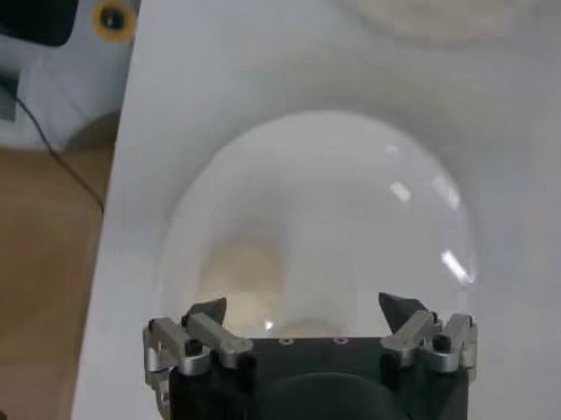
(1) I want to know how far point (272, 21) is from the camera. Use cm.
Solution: It's roughly 36.3 cm from the lens.
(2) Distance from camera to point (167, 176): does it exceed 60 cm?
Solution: No.
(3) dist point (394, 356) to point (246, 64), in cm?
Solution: My estimate is 29.9 cm.
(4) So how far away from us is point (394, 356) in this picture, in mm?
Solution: Looks like 151 mm.
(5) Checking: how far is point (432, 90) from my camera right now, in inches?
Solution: About 15.5 in from the camera.
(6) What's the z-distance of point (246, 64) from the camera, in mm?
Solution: 360 mm from the camera.
